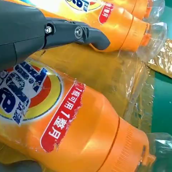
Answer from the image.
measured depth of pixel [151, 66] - 223 mm
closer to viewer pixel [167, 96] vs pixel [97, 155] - pixel [97, 155]
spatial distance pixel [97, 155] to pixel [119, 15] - 166 mm
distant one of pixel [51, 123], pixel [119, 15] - pixel [119, 15]
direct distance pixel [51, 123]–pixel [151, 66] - 176 mm
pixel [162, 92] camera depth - 203 mm
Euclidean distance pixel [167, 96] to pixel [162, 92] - 7 mm
